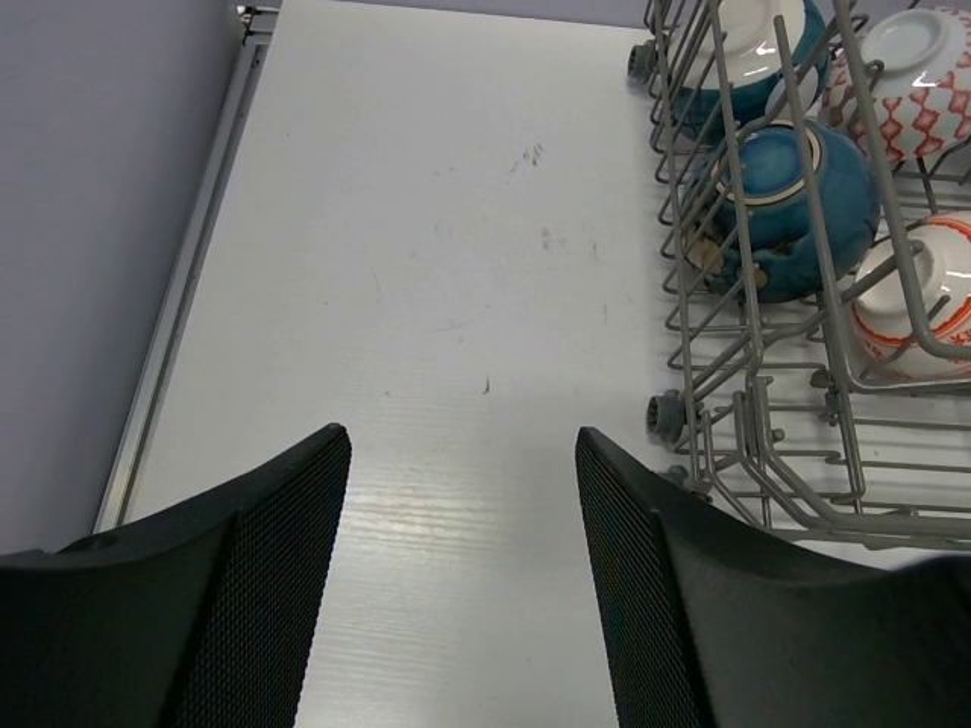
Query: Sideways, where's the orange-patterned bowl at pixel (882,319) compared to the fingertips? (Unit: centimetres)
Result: Right by 25.4 cm
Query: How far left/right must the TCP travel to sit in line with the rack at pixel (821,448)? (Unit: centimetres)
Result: Right by 23.6 cm
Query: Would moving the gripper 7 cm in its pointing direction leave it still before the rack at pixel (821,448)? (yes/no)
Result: Yes
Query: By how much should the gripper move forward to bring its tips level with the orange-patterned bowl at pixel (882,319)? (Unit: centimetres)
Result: Approximately 18.0 cm
